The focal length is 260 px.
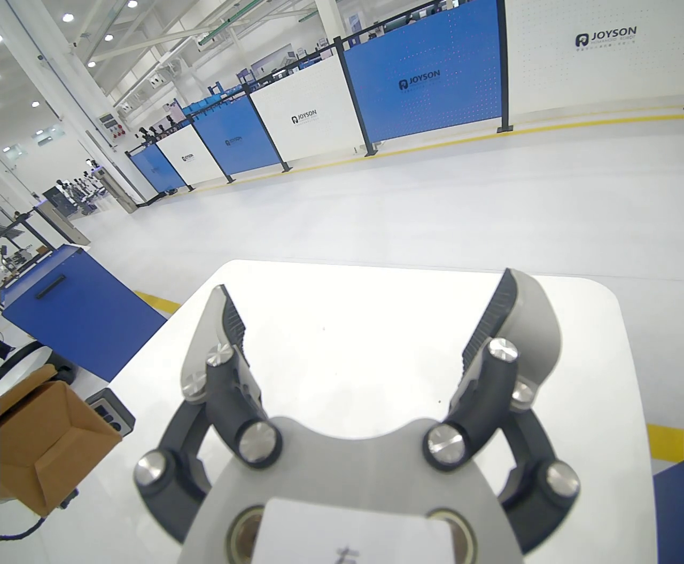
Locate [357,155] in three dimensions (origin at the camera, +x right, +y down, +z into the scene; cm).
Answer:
(5.5, -157.3, 348.7)

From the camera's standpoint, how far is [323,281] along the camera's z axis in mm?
633

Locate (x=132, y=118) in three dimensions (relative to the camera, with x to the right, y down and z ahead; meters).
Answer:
(-5.045, -3.423, 5.272)

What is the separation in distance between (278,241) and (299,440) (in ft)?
8.015

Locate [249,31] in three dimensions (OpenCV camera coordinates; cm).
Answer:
(-175.0, -393.9, 393.7)

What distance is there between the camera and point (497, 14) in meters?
1.889

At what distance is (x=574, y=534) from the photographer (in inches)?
8.82

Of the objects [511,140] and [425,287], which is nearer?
[425,287]

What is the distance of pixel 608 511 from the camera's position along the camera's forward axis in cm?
22.7

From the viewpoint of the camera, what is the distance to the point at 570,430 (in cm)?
28.9

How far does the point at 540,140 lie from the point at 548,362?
9.300ft

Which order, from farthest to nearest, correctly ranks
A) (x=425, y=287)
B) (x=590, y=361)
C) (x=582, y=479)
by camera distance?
(x=425, y=287) > (x=590, y=361) > (x=582, y=479)

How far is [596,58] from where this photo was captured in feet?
6.024

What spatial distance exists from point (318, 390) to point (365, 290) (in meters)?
0.229

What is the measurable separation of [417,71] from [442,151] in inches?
31.39

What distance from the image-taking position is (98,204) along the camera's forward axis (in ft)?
17.628

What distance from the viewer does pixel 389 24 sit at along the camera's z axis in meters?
2.320

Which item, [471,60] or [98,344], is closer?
[98,344]

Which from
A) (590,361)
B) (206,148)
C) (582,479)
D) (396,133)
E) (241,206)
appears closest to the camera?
(582,479)

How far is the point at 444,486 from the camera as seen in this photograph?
5.1 centimetres

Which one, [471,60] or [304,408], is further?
[471,60]

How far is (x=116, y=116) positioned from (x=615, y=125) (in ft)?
26.231

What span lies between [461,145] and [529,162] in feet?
2.748
